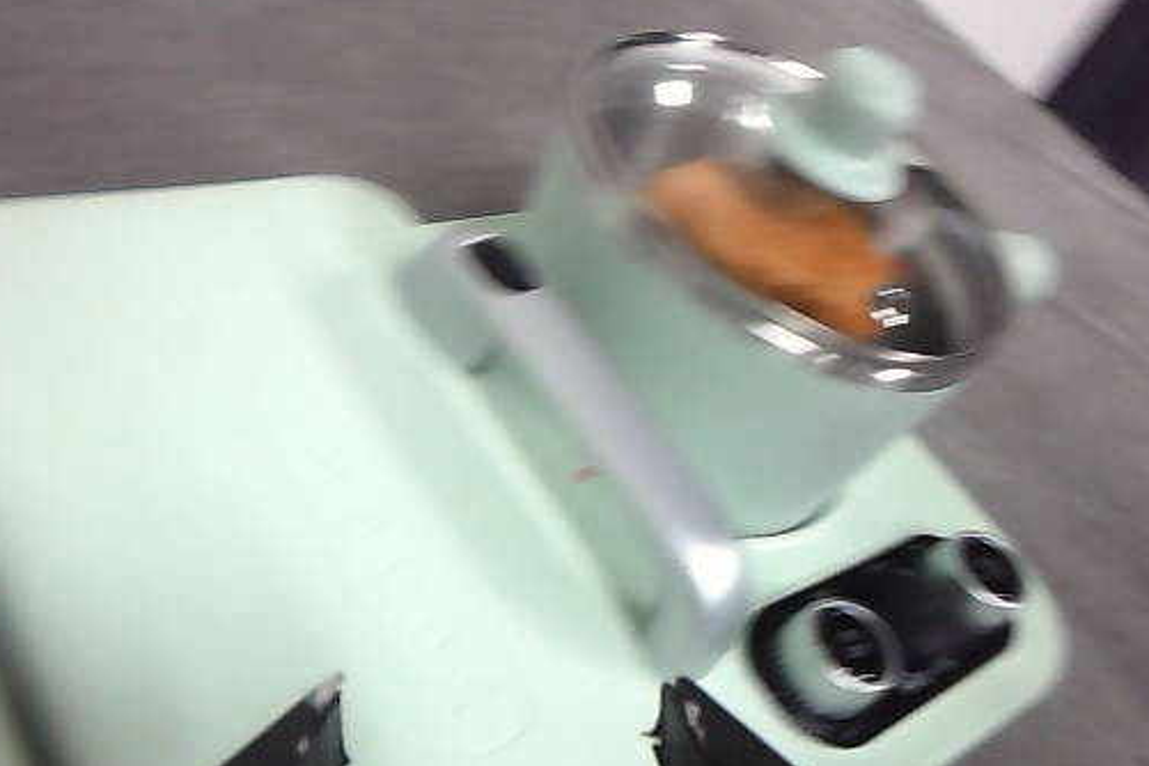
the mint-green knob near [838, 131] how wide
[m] Looks like 0.040 meters.
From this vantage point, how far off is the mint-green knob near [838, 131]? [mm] It's about 313 millimeters away.
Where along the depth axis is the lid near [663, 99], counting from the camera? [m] The camera is 0.374 meters from the lid near [663, 99].
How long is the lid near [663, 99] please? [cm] Around 16.0 centimeters, longest side.
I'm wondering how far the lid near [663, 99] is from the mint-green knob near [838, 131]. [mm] Close to 81 millimeters.
